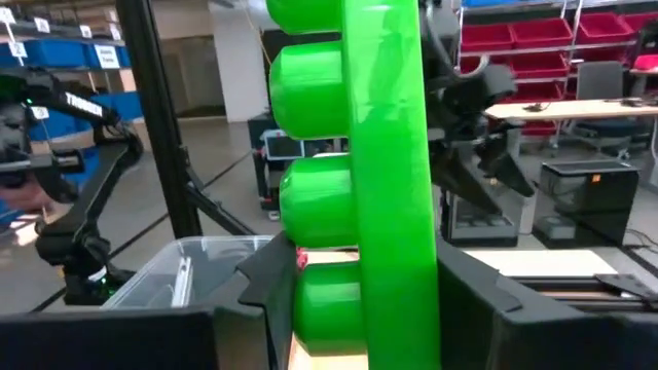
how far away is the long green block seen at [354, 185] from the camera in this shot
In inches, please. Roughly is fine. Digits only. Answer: 3
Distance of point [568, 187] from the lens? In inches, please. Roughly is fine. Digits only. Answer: 89
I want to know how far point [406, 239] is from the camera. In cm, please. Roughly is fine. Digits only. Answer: 8
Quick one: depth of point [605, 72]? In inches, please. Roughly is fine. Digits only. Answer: 123
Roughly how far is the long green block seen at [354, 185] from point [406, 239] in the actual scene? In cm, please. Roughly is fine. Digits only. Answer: 2
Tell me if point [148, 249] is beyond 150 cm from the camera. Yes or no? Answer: yes
